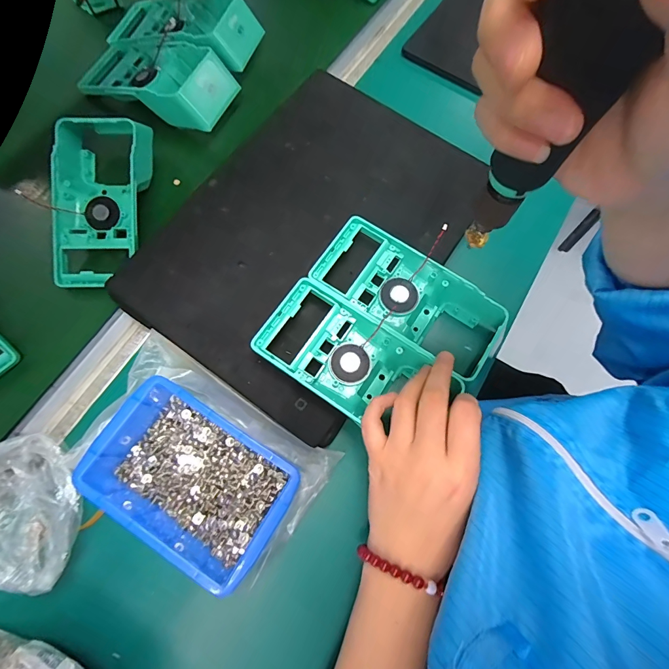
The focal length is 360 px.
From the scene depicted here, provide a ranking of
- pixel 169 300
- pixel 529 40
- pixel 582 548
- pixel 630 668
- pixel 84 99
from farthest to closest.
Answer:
pixel 84 99
pixel 169 300
pixel 582 548
pixel 630 668
pixel 529 40

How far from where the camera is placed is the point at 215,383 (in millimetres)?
326

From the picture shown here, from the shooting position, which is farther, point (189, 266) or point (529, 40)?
point (189, 266)

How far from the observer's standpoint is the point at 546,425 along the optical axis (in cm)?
24.9

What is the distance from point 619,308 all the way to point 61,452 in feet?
1.44

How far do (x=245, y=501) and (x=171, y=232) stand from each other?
261 millimetres

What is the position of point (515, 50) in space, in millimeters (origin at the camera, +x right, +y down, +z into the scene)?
(60, -94, 120)

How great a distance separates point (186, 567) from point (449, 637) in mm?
178

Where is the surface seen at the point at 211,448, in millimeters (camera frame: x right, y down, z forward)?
(-108, 99, 319)

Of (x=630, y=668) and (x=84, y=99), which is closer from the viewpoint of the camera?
(x=630, y=668)

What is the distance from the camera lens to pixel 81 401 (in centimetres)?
33.6

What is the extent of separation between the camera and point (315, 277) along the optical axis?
327 mm

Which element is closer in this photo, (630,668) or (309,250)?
(630,668)

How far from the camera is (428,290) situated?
34.3cm

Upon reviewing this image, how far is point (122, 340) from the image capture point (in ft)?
1.17

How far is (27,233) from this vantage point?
0.39 metres

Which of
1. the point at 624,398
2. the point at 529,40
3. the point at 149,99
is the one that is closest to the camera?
the point at 529,40

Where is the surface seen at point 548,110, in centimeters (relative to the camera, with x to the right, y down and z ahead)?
(8.0, -8.3, 13.6)

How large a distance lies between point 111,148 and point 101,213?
0.316 feet

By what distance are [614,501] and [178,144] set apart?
517 millimetres

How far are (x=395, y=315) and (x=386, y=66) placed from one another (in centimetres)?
35.1

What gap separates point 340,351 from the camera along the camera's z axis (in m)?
0.32

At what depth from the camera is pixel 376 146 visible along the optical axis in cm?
39.1
